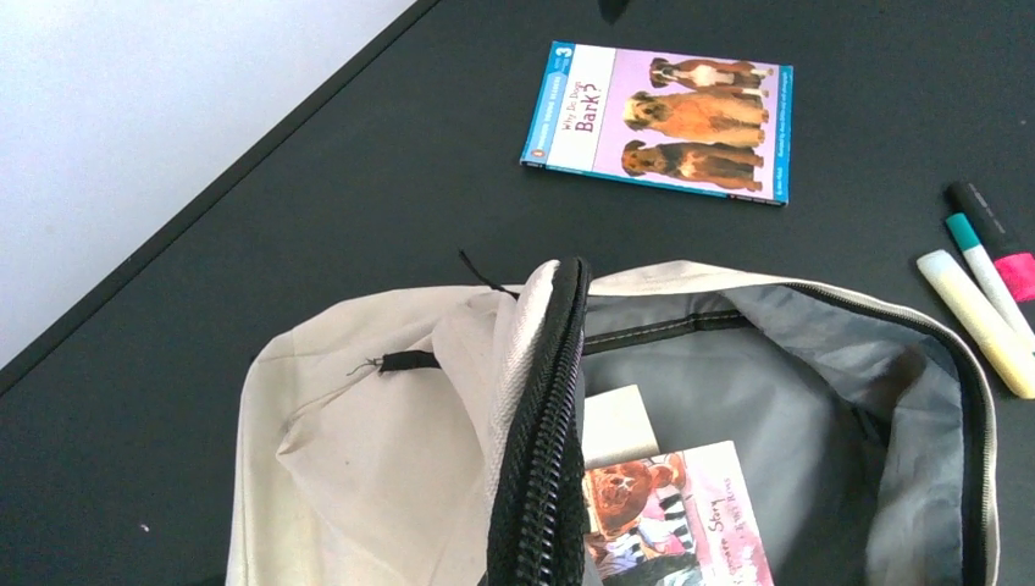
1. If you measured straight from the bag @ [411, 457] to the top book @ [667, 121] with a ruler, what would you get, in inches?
14.1
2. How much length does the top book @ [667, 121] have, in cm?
22.7
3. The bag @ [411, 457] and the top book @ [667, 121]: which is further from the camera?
top book
